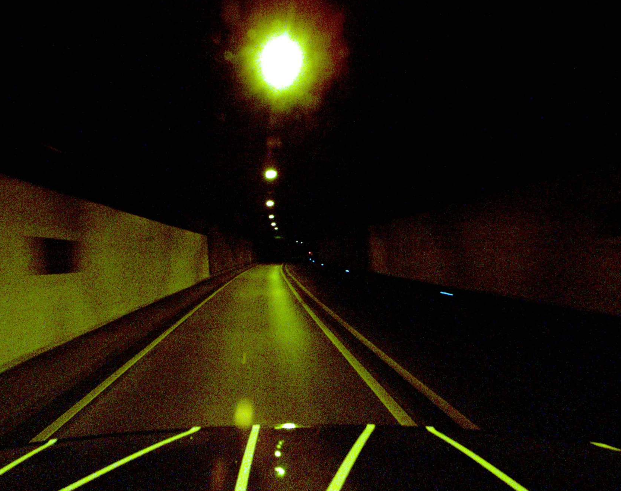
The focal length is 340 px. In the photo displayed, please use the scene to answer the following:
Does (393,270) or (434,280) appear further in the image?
(393,270)

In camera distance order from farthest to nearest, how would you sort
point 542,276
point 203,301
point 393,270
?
point 393,270 > point 203,301 > point 542,276

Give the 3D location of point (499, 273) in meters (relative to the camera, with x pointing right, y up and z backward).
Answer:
(4.74, -0.76, -9.72)

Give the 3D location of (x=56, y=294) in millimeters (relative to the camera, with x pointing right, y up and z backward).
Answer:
(-4198, -799, -4935)

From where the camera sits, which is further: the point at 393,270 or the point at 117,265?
the point at 393,270

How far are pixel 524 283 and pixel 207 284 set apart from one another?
13167 millimetres

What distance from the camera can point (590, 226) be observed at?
23.8 ft

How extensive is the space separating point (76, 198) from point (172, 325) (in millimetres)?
3556

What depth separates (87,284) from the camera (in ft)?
19.5

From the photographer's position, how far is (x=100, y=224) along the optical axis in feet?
22.1

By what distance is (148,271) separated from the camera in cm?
941

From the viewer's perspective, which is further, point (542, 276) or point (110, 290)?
point (542, 276)

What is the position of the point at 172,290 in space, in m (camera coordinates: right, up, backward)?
(-5.19, -1.67, -11.81)

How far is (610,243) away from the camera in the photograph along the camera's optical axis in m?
6.89

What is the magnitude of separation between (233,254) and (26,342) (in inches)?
1053

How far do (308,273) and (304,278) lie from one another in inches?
190

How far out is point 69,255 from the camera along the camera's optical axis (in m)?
5.39

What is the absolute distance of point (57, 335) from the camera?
4889 mm

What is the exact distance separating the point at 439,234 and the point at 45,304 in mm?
11643

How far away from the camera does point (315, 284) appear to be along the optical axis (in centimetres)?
1743

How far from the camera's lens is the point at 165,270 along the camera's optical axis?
439 inches

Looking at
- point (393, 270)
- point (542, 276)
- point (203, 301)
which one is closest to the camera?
point (542, 276)

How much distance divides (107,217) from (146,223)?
2.55 meters
